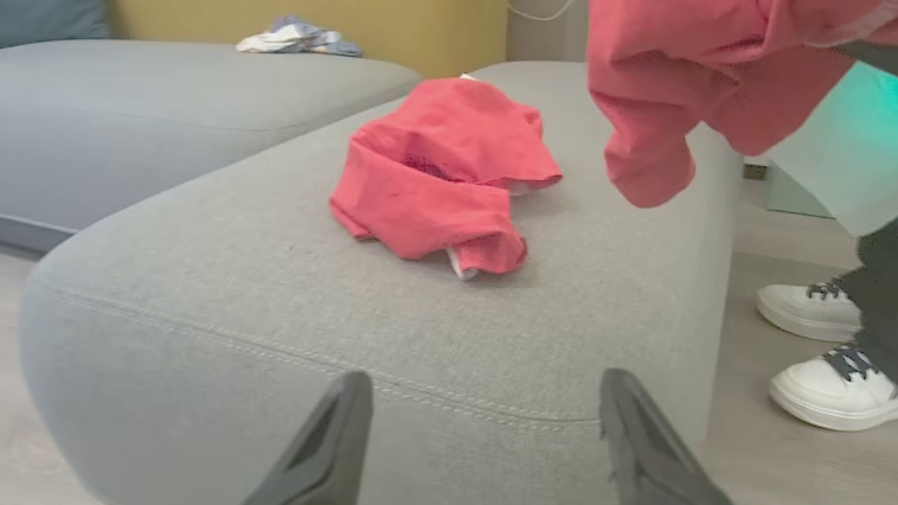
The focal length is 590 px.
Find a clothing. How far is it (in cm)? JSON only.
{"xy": [451, 149], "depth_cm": 43.7}
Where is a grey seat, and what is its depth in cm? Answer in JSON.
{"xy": [30, 135], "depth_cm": 99.4}
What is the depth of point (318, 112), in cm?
91.8
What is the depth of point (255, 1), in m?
1.36
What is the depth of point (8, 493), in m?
0.69
